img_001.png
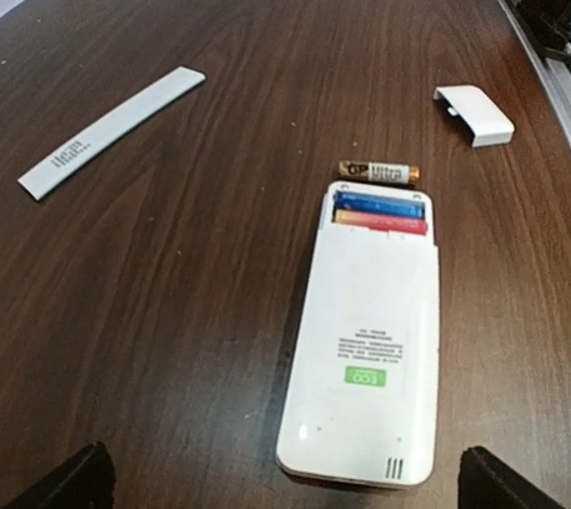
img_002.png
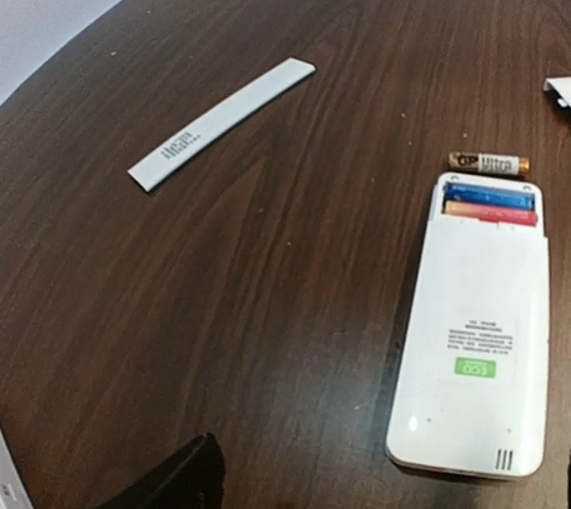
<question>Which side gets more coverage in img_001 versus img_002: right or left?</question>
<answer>right</answer>
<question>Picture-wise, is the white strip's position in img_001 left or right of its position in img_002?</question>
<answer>left</answer>
